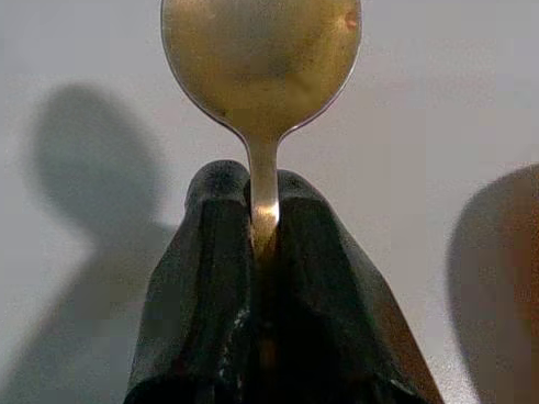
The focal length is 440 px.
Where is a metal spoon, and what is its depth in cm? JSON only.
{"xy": [260, 9], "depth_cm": 10.0}
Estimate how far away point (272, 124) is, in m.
0.097
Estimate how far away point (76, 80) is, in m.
0.148
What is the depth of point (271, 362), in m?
0.069
